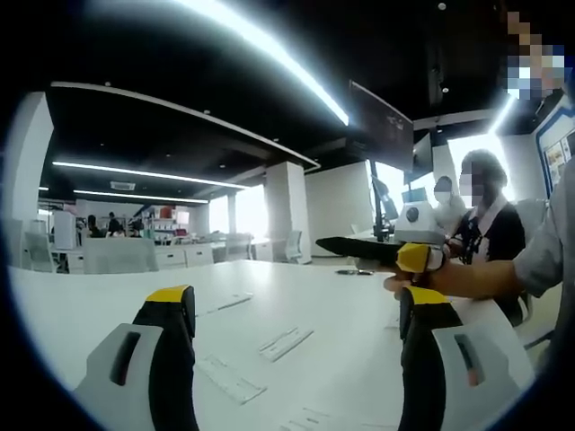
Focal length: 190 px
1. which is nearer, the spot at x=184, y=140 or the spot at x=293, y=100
The spot at x=293, y=100
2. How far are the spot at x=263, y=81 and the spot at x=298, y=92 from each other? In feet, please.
About 1.9 feet
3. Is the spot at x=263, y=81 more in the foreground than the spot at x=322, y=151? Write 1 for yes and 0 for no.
1
